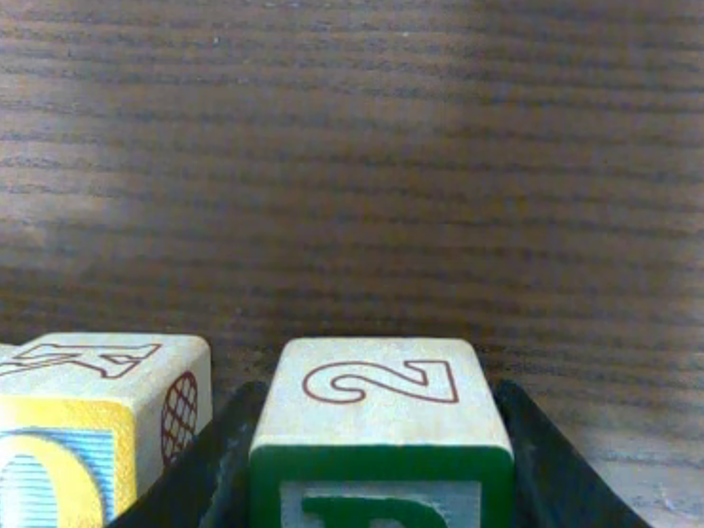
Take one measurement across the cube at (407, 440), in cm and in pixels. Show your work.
Physical size ≈ 2.9 cm
Edge pixels: (253, 440), (507, 440)
Size in the image = 507 − 253 = 254 px
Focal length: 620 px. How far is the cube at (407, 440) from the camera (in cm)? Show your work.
Distance from the camera = focal length × physical size ÷ size in the image = 620 × 2.9 ÷ 254 = 7.1 cm
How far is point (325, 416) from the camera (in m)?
0.075
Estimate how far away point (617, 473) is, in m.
0.101
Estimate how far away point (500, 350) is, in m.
0.102
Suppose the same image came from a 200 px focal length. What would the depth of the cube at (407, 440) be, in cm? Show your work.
Distance from the camera = focal length × physical size ÷ size in the image = 200 × 2.9 ÷ 254 = 2.3 cm
